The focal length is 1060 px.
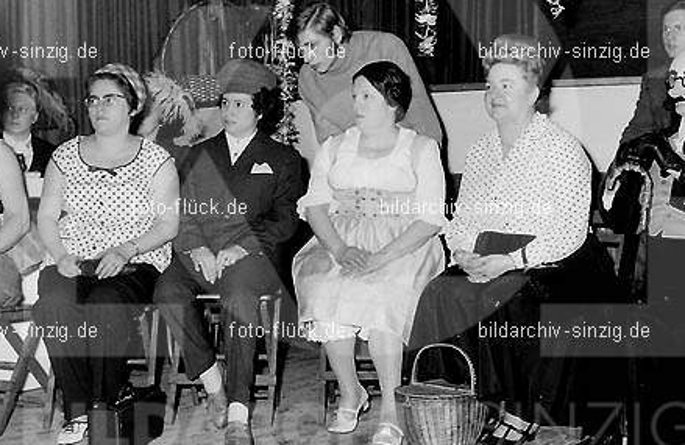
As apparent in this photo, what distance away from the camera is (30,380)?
4570 millimetres

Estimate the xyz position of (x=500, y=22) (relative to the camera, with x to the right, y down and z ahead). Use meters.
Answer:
(1.00, -1.27, 6.75)

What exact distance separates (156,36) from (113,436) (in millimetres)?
4726

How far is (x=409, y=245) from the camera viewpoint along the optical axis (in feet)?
12.6

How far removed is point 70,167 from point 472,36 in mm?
3589

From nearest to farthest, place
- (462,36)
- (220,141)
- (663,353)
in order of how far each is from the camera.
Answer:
(663,353) → (220,141) → (462,36)

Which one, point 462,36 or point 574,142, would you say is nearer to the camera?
point 574,142

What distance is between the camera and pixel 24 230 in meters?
3.94

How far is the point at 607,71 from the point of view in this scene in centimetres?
646

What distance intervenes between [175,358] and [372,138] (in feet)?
3.77

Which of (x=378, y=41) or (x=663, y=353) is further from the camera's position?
(x=378, y=41)

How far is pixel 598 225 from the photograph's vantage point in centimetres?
439

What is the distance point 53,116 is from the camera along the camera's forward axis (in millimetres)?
6560

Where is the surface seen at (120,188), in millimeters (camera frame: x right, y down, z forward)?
(-816, -127, 3933)

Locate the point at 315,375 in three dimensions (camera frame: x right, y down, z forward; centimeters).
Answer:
(-12, 71, 494)

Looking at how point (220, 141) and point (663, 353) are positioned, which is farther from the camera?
point (220, 141)

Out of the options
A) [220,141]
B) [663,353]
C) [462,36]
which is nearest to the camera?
[663,353]

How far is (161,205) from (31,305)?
596mm

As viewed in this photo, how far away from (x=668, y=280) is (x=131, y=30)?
5127 millimetres

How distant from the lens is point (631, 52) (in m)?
6.46

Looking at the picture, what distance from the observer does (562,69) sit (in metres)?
6.40

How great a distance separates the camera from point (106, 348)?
143 inches

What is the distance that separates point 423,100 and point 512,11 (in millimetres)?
2539
